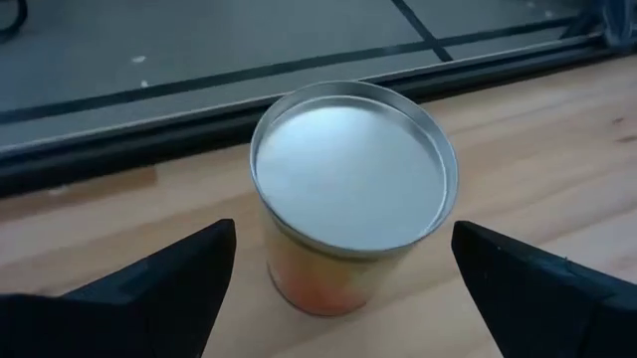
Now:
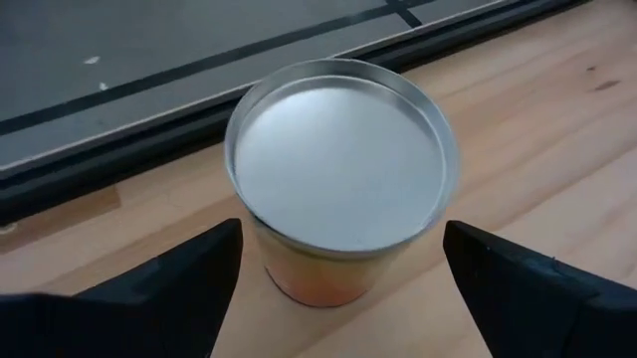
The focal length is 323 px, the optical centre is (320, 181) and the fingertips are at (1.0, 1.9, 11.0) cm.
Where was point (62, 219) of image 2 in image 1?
[106, 188]
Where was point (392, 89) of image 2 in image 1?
[406, 115]
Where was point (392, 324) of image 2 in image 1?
[389, 336]
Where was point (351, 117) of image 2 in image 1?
[367, 135]
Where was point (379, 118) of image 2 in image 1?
[391, 139]
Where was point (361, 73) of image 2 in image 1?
[381, 97]
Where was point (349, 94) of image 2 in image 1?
[368, 115]
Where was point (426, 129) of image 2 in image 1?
[431, 152]
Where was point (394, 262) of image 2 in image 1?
[394, 271]
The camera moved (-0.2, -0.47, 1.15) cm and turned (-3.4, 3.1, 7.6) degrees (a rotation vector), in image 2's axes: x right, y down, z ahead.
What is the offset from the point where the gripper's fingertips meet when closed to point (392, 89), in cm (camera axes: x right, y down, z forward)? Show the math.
Same point in image 1: (406, 115)
Lens distortion: small
Without the rotation = (406, 115) rotated by (3.4, -3.1, -7.6) degrees = (378, 86)
Shift in x = 378 - 392 = -14 px
Pixels from centre = 378 - 320 = 58 px
Depth = (focal length * move right - pixels from centre * move ahead) / shift = (323 * (-0.2) - 58 * 1.15) / (-14) = (-64.6 - 66.7) / (-14) = -131.3 / (-14) = 9.4 cm
Right of the camera = (x - centre x) * depth / focal length = (392 - 320) * 9.4 / 323 = 2.1 cm
Down from the camera = (y - centre y) * depth / focal length = (89 - 181) * 9.4 / 323 = -2.7 cm
Offset = (right, down, depth) - fingertips = (2.1, -2.7, 9.4) - (1.0, 1.9, 11.0) = (1.1, -4.6, -1.6) cm
Between the fingers? no
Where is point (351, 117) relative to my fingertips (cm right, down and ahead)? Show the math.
Same point in image 1: (367, 135)
Lens distortion: small
Without the rotation = (367, 135) rotated by (3.4, -3.1, -7.6) degrees = (342, 111)
Shift in x = 342 - 351 = -9 px, too small to triangulate
Estimated depth: about 9.1 cm
Right of the camera = (x - centre x) * depth / focal length = (351 - 320) * 9.1 / 323 = 0.9 cm
Down from the camera = (y - centre y) * depth / focal length = (117 - 181) * 9.1 / 323 = -1.8 cm
Offset = (right, down, depth) - fingertips = (0.9, -1.8, 9.1) - (1.0, 1.9, 11.0) = (-0.1, -3.7, -1.9) cm
Between the fingers? no
